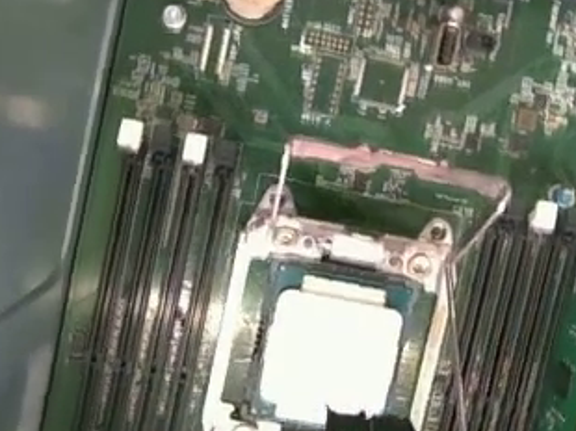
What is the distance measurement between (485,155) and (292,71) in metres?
0.073

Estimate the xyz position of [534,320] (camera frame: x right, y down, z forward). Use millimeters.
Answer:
(86, 36, 255)

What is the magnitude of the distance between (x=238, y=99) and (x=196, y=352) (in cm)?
8.8

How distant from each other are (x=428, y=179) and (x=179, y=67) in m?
0.093

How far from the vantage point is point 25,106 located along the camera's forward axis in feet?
0.598

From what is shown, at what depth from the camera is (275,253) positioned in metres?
0.252

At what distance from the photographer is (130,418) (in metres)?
0.263

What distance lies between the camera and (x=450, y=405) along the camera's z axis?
0.863ft

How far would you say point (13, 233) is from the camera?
7.70 inches

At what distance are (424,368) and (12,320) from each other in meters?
0.137

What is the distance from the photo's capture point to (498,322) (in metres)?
0.255

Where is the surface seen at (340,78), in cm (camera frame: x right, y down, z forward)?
(1.8, -4.7, 24.8)

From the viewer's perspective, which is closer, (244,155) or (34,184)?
(34,184)

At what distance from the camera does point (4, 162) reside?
0.582ft

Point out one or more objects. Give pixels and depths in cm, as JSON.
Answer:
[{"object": "cpu", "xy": [329, 350], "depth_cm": 25.2}, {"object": "socket", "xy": [426, 248], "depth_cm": 25.2}, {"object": "green motherboard", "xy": [385, 64], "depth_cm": 24.7}]

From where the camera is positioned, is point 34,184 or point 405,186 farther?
point 405,186

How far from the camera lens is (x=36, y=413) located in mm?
263

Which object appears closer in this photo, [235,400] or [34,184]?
[34,184]
